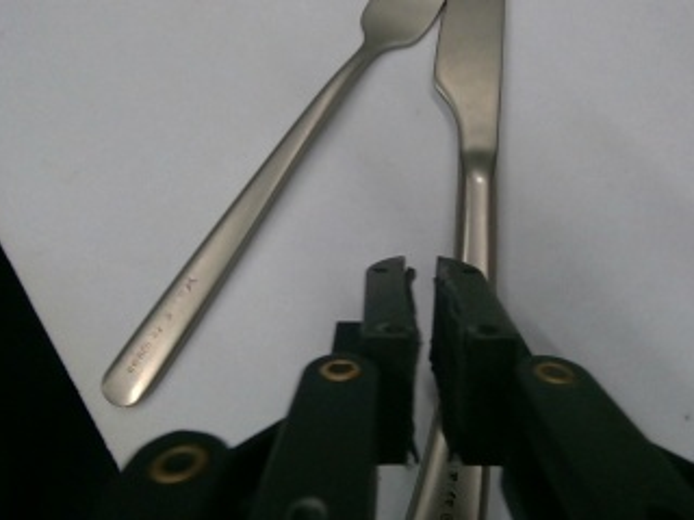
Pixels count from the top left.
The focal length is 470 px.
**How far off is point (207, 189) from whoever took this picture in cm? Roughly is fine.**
roughly 15cm

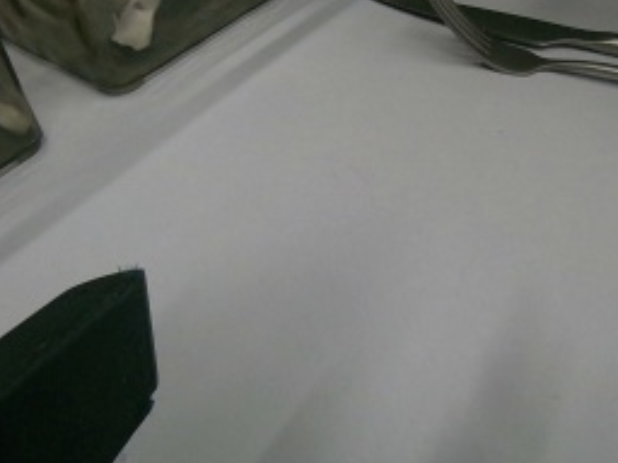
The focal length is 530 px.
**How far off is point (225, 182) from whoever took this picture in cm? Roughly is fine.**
roughly 19cm

